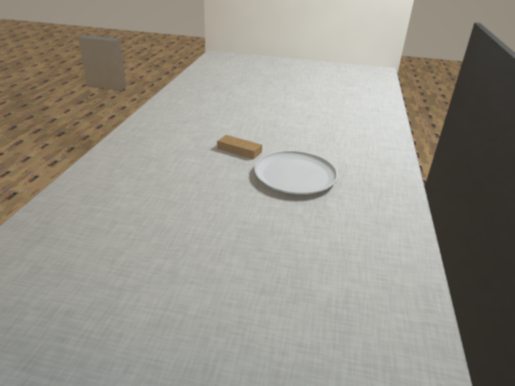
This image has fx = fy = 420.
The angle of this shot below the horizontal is 33°.
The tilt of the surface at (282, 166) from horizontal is 0°.
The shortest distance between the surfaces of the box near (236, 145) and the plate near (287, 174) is 24 mm.
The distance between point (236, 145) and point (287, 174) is 148 mm.
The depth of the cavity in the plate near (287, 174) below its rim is 12 mm.
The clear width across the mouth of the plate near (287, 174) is 173 mm.
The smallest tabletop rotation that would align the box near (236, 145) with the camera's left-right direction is 28°.
